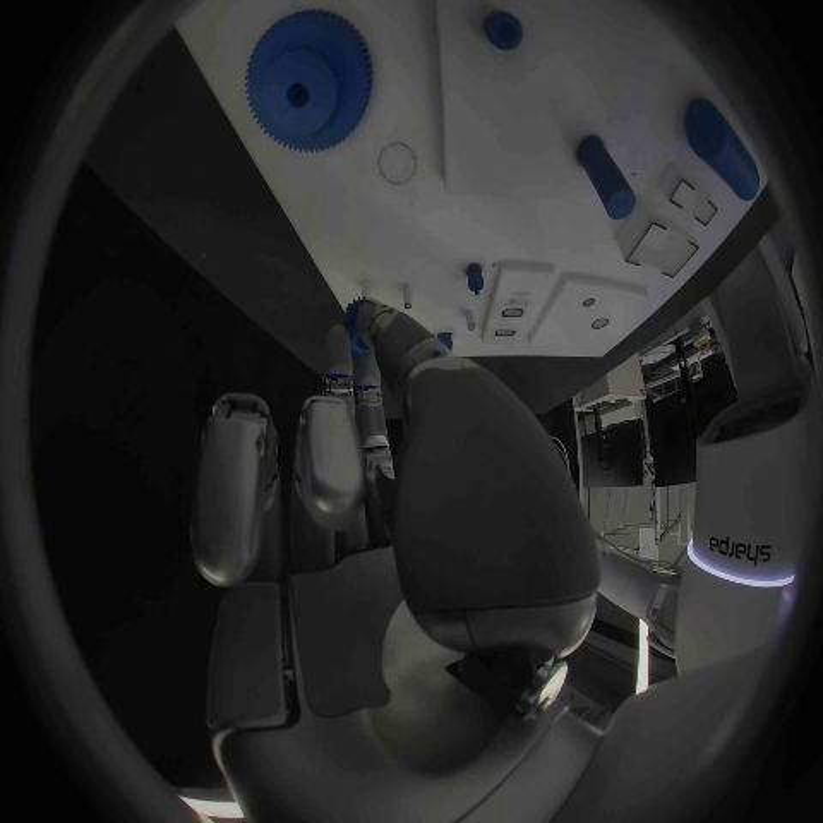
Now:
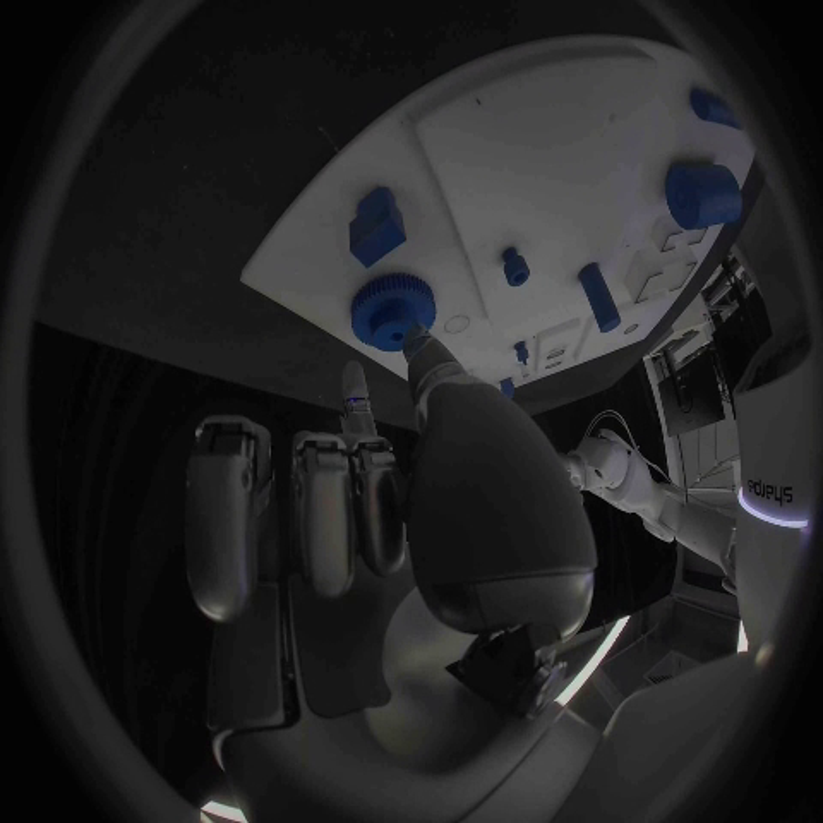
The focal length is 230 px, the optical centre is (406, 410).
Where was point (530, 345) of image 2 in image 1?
[487, 275]
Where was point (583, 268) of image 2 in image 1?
[585, 138]
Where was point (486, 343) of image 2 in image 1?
[432, 238]
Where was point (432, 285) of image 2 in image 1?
[379, 68]
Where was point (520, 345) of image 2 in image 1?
[475, 269]
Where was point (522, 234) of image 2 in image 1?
[519, 16]
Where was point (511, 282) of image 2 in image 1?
[495, 45]
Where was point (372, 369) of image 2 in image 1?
[275, 224]
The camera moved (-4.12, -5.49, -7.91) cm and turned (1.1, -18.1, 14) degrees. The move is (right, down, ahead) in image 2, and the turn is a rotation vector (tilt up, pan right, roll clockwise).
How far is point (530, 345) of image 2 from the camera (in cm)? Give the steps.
Match in image 1: (487, 275)
Lens distortion: too large to triangulate
Depth ≈ 24.7 cm
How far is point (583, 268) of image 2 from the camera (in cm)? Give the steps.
Match in image 1: (585, 138)
Lens distortion: too large to triangulate
Depth ≈ 11.9 cm
